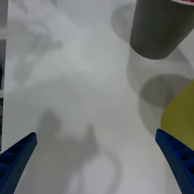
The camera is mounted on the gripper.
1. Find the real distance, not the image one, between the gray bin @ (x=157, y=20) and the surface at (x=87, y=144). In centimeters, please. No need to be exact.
36
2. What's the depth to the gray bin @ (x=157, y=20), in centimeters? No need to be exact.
38
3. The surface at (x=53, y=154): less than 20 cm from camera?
No.
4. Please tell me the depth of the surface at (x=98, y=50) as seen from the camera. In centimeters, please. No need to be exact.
53
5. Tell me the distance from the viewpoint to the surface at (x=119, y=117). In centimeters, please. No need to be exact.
45
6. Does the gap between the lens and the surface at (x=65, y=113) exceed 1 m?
No.
